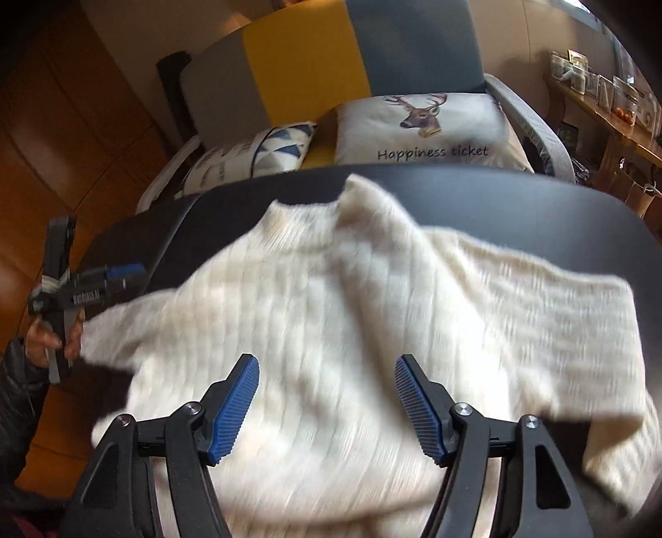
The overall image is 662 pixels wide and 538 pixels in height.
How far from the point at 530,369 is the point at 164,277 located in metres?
0.51

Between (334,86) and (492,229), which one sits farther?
(334,86)

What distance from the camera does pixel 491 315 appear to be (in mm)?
188

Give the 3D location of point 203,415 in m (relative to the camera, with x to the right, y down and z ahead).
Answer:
(-0.040, 0.041, 0.068)

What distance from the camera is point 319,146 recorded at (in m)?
0.78

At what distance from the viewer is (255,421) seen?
19.9cm

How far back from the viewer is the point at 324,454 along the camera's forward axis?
0.563ft

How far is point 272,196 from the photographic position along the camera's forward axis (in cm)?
38.4

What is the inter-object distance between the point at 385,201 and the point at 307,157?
25.36 inches

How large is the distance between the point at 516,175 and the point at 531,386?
291mm

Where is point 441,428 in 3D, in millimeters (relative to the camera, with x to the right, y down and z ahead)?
(36, 43, 64)

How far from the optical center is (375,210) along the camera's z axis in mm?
223

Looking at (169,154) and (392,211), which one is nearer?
(392,211)

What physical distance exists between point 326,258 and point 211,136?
102.4 centimetres

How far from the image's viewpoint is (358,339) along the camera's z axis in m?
0.21

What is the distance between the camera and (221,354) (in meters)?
0.24

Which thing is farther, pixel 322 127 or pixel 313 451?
pixel 322 127
